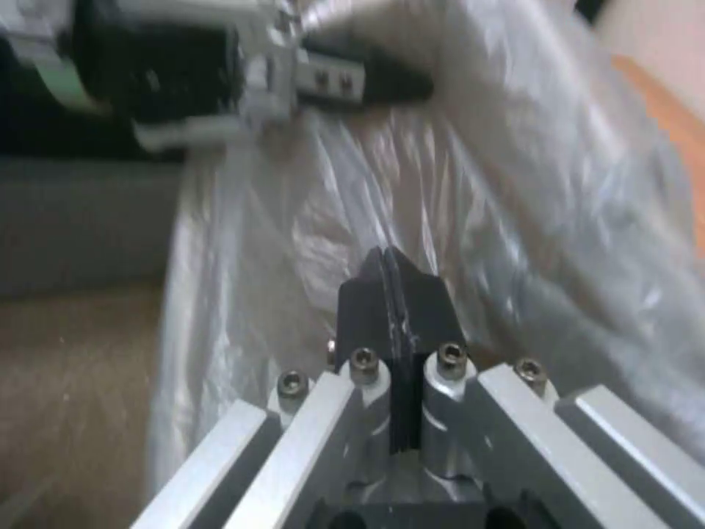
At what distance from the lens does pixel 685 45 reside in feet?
1.642
